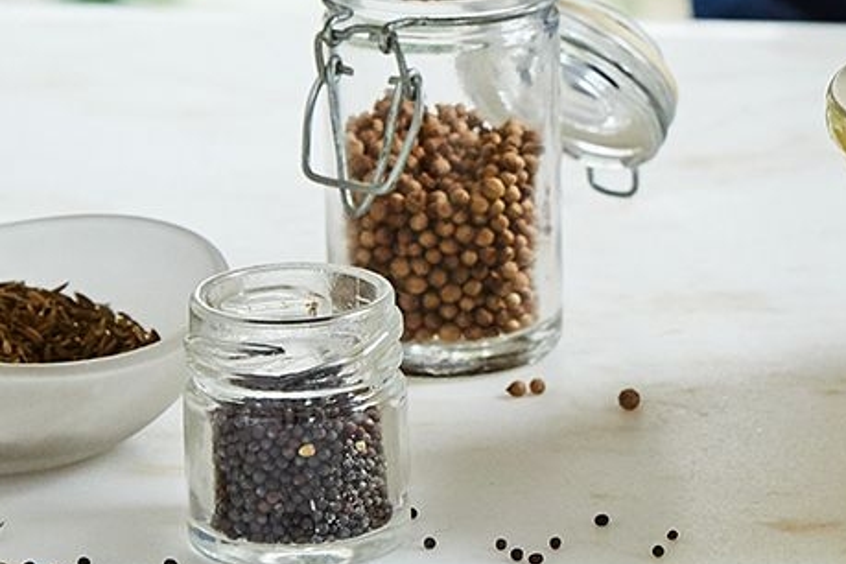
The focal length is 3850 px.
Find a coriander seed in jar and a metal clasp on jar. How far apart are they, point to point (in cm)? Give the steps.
Coriander seed in jar: at (470, 137), depth ≈ 73.2 cm
Metal clasp on jar: at (336, 115), depth ≈ 72.9 cm
Gap in the image plane ≈ 2.5 cm
Depth gap = 73.2 - 72.9 = 0.3 cm
Total distance = √(gap in the image plane² + depth gap²) = √(2.5² + 0.3²) = 2.5 cm
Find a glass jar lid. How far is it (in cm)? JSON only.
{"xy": [611, 91], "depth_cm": 77.5}
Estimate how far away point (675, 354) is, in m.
0.74
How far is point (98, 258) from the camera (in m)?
0.73
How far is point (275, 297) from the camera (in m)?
0.68
